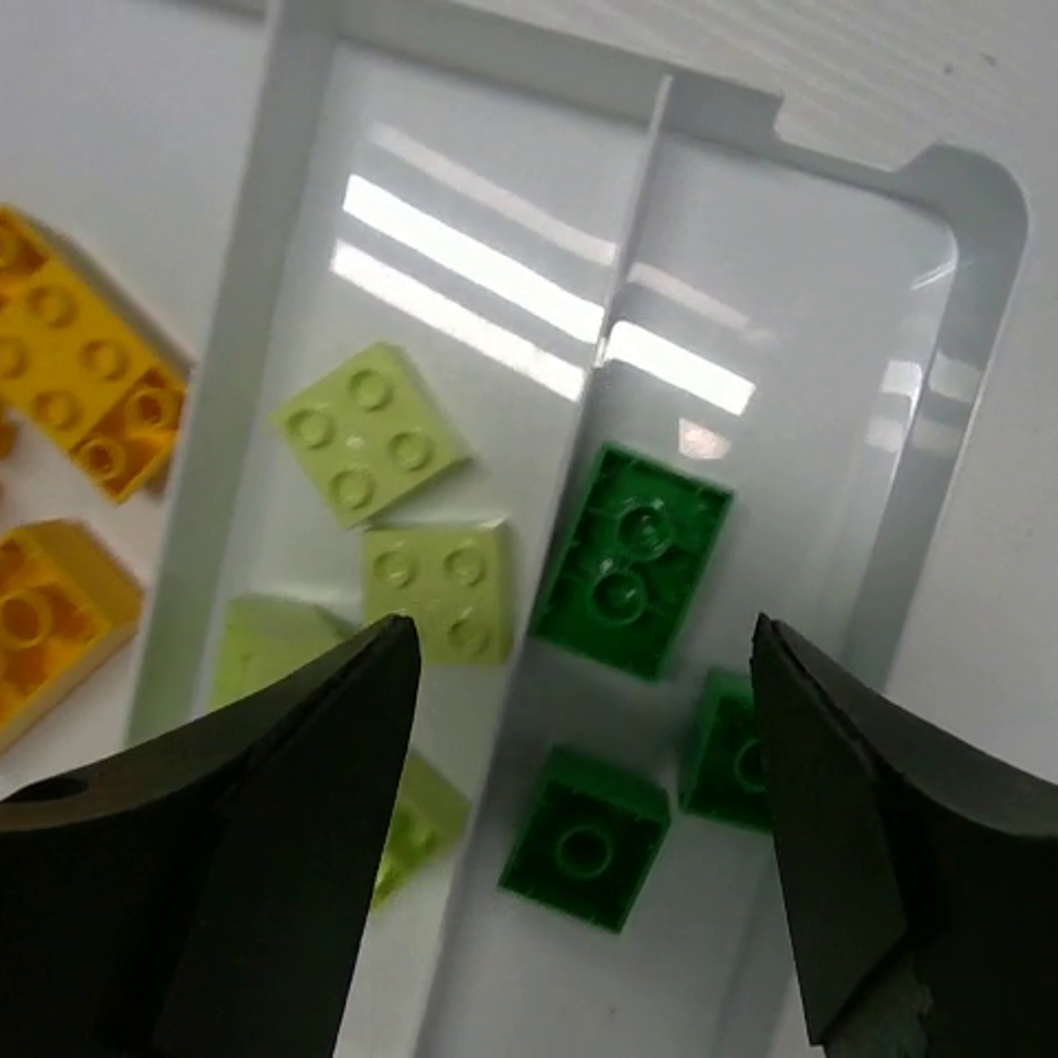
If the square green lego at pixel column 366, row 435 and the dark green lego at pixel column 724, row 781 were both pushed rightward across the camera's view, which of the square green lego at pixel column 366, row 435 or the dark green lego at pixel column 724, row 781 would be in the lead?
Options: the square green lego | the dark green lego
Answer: the dark green lego
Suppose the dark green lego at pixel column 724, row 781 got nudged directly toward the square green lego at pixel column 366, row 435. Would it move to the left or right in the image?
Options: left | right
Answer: left
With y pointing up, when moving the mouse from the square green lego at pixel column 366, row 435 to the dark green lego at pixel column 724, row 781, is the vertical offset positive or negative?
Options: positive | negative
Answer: negative
